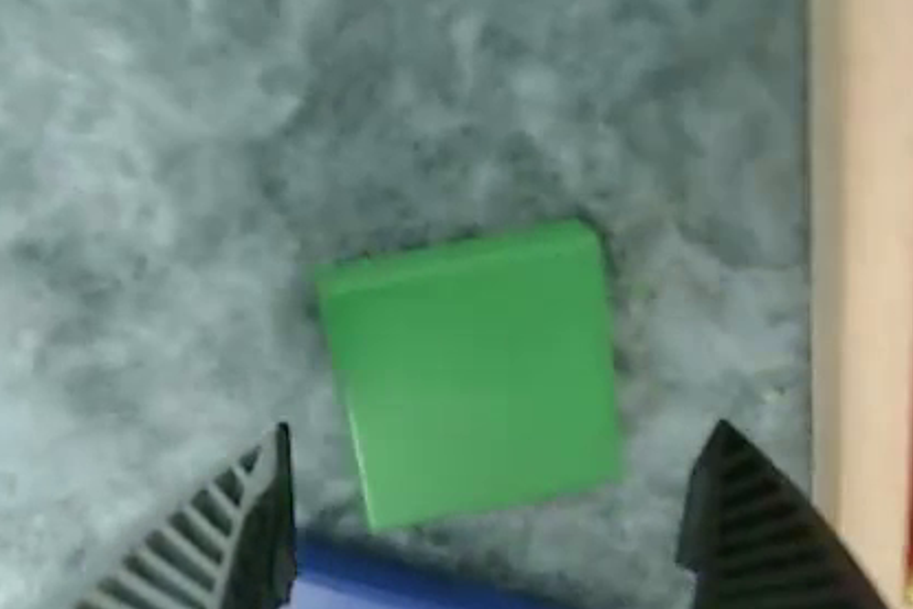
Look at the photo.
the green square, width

35 mm wide.

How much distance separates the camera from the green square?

Estimated at 125 mm.

